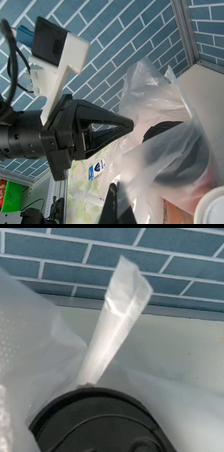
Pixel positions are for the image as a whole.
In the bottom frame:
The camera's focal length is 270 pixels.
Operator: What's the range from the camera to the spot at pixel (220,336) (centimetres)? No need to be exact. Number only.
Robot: 52
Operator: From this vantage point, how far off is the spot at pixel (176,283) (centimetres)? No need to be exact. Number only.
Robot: 49
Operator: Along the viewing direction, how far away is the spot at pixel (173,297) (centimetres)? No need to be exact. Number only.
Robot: 52
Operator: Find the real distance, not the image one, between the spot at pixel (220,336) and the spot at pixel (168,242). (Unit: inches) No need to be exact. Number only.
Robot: 8
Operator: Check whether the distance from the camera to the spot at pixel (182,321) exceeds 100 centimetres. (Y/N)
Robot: N
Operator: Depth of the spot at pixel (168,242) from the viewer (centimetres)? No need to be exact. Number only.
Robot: 42
